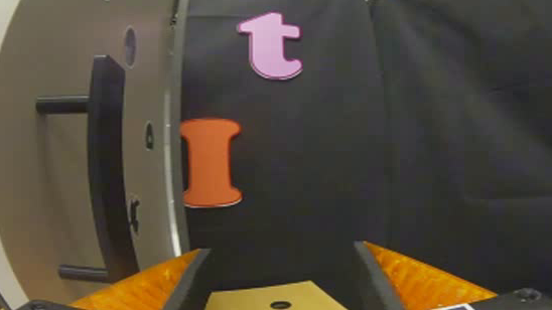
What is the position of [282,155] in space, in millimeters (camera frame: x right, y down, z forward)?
(20, 2, 998)

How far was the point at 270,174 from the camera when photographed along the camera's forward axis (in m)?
0.98

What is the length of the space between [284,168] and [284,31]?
521 millimetres

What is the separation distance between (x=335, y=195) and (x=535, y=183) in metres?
0.62

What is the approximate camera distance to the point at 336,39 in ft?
3.55

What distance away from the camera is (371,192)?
105.9 cm

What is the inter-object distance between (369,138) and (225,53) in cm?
56.5

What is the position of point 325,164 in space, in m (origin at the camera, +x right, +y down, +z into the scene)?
(0.157, 0.035, 1.030)

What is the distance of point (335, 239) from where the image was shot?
3.344 ft

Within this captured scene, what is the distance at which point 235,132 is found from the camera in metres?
0.96

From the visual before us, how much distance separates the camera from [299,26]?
3.445 ft

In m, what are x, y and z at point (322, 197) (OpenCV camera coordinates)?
(0.146, 0.155, 1.019)

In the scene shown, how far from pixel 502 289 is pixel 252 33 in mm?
1215

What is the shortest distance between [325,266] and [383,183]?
1.207 feet

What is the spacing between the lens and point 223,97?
96.4 cm

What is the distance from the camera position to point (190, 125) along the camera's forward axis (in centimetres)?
92.2

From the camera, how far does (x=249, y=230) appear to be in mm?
961

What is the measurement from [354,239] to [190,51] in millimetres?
860
